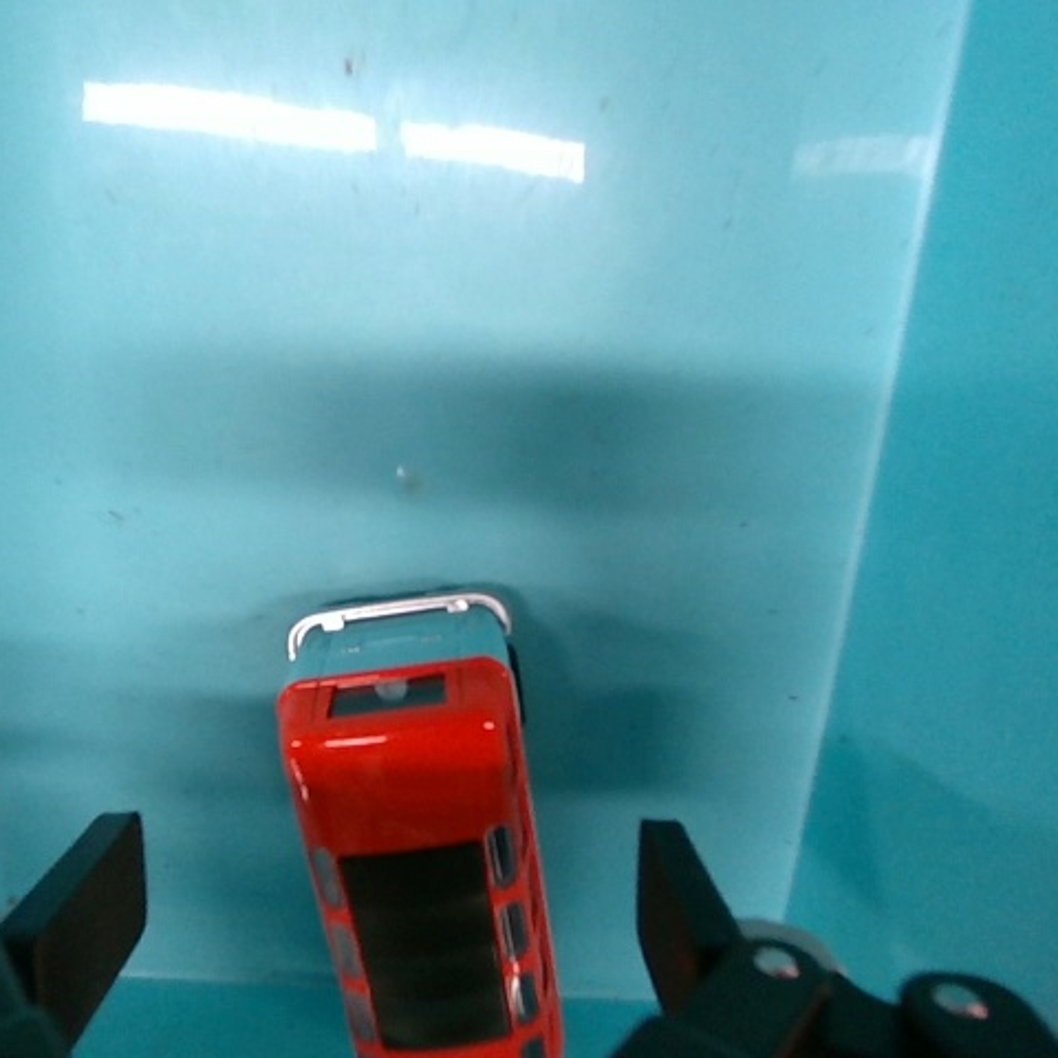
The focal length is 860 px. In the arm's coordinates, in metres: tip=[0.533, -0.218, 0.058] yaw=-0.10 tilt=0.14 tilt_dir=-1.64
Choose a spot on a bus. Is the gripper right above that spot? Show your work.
Bus: at (417, 862)
Going straight down, the gripper lands at: (398, 842)
Offset right in the picture ≈ 0.003 m
Offset up in the picture ≈ -0.004 m
Picture right, in the arm's axes = (cos(yaw), sin(yaw)) = (cos(-0.10), sin(-0.10)) = (0.995, -0.100)
Picture up, in the arm's axes = (-sin(yaw), cos(yaw)) = (0.100, 0.995)
Move = offset right × picture right + offset up × picture up = 0.003 × (0.995, -0.100) + (-0.004) × (0.100, 0.995) = (0.003, -0.004) m
Goal = tip + move = (0.533, -0.218) + (0.003, -0.004) = (0.536, -0.222) m
Length of the move = √(0.003² + (-0.004)²) = 0.005 m
Lined up (within 0.02 m)? 0.005 < 0.02, so yes
